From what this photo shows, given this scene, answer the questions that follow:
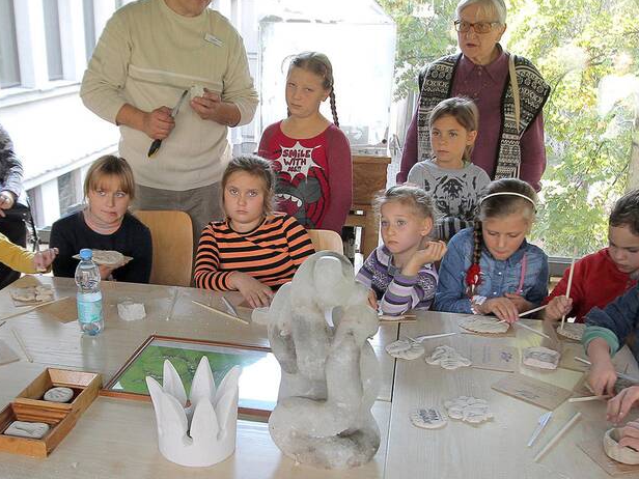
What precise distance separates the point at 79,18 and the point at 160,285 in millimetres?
4731

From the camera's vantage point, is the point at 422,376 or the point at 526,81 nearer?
the point at 422,376

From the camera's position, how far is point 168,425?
1.42 m

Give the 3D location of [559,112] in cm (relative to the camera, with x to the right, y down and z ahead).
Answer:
(168, -88, 478)

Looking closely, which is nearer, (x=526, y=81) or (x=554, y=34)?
(x=526, y=81)

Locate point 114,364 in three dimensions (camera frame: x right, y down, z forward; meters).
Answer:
(-0.58, 0.35, 1.85)

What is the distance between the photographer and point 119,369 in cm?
181

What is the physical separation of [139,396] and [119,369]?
17 cm

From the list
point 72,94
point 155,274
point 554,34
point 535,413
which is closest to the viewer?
point 535,413

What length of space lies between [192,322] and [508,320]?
1060mm

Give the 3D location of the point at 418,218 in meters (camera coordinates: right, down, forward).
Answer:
(0.37, -0.08, 2.49)

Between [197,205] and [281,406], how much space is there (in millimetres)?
2014

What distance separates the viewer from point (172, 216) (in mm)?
2942

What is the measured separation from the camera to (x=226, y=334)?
2.08 m

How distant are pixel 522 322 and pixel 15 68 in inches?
208

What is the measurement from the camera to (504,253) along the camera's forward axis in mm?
2565

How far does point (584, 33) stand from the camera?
4630 mm

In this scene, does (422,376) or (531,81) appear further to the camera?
(531,81)

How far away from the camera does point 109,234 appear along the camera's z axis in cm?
278

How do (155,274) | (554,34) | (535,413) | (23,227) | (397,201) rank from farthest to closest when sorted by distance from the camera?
1. (554,34)
2. (23,227)
3. (155,274)
4. (397,201)
5. (535,413)

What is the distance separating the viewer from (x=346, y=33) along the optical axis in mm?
4929

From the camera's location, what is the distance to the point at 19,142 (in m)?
5.90

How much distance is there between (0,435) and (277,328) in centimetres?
66
